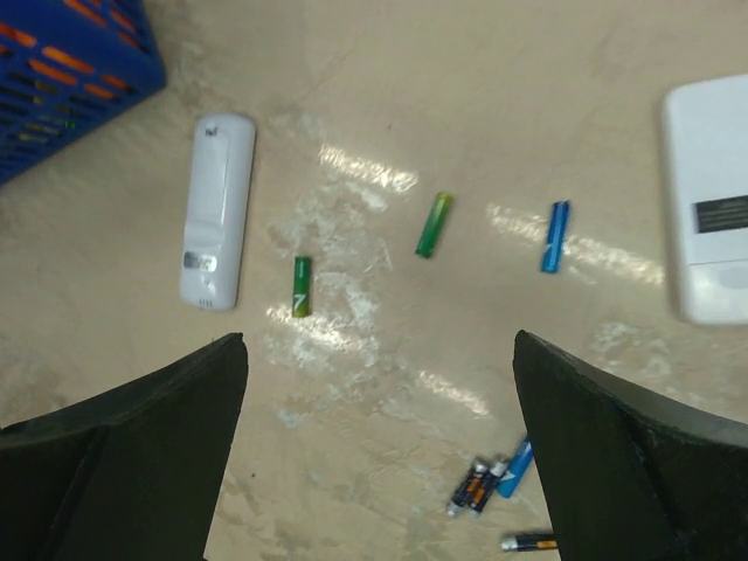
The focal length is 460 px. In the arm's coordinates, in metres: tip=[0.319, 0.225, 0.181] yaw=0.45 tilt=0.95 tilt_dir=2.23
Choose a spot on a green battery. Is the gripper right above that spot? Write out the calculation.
Green battery: pixel (442, 203)
Where the gripper would land: (449, 325)
Error right in the image ≈ -0.002 m
Error up in the image ≈ 0.077 m
Image right, in the arm's axes = (cos(yaw), sin(yaw)) = (cos(0.45), sin(0.45)) = (0.900, 0.435)
Image up, in the arm's axes = (-sin(yaw), cos(yaw)) = (-0.435, 0.900)
Move = error right × image right + error up × image up = -0.002 × (0.900, 0.435) + 0.077 × (-0.435, 0.900) = (-0.035, 0.068) m
New position = tip + move = (0.319, 0.225) + (-0.035, 0.068) = (0.284, 0.293) m
Distance to move = √((-0.035)² + 0.068²) = 0.076 m
Lined up (within 0.02 m)? 0.076 ≥ 0.02, so no
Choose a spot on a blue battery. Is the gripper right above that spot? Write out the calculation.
Blue battery: pixel (562, 209)
Where the gripper would land: (449, 325)
Error right in the image ≈ 0.070 m
Error up in the image ≈ 0.069 m
Image right, in the arm's axes = (cos(yaw), sin(yaw)) = (cos(0.45), sin(0.45)) = (0.900, 0.435)
Image up, in the arm's axes = (-sin(yaw), cos(yaw)) = (-0.435, 0.900)
Move = error right × image right + error up × image up = 0.070 × (0.900, 0.435) + 0.069 × (-0.435, 0.900) = (0.033, 0.093) m
New position = tip + move = (0.319, 0.225) + (0.033, 0.093) = (0.352, 0.318) m
Distance to move = √(0.033² + 0.093²) = 0.099 m
Lined up (within 0.02 m)? 0.099 ≥ 0.02, so no
